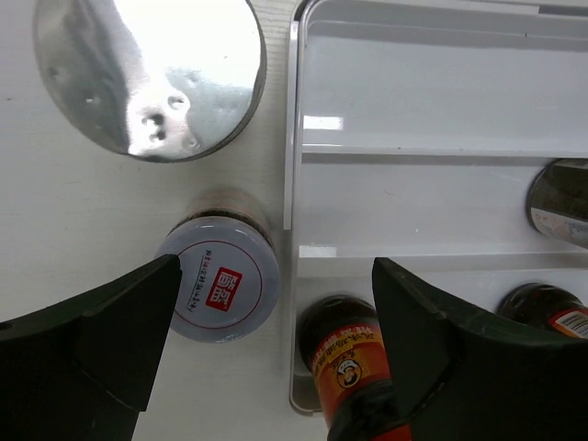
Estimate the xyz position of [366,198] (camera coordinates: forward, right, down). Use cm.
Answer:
(25.8, 5.7, -1.8)

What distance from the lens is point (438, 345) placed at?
0.269 ft

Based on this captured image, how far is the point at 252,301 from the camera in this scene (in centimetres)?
17.2

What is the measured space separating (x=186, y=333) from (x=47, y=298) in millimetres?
150

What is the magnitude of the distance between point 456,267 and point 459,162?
0.270ft

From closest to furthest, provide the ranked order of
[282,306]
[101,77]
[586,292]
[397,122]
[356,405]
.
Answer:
[101,77] → [356,405] → [397,122] → [282,306] → [586,292]

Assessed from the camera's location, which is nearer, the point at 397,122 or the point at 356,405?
the point at 356,405

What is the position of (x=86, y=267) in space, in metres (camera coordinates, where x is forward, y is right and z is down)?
(0.254, -0.142, 0.031)

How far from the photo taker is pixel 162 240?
0.836 feet

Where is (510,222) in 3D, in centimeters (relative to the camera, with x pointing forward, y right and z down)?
(27.8, 17.3, -0.1)

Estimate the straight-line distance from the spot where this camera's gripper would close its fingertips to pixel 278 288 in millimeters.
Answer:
27

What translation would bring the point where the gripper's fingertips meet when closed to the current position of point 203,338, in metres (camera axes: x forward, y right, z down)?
(0.025, -0.035, 0.039)

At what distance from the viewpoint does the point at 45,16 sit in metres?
0.088

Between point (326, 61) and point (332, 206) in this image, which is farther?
point (332, 206)

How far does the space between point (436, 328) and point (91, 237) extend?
0.783 feet

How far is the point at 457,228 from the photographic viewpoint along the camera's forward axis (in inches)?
10.75

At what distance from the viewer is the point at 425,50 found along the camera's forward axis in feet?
0.777

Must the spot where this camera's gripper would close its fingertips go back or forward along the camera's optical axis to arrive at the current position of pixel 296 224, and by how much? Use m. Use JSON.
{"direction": "forward", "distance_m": 0.090}

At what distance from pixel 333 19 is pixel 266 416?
1.000 feet

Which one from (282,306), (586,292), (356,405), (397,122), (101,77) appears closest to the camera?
(101,77)

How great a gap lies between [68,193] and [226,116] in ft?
0.631

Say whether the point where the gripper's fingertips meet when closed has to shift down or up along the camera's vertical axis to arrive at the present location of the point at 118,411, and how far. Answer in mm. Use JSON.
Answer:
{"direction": "down", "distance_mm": 35}

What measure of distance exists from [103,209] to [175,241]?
11.4 centimetres

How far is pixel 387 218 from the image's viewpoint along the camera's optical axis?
264mm

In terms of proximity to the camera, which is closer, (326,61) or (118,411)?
(118,411)

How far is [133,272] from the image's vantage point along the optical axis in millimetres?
122

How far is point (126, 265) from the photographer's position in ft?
0.842
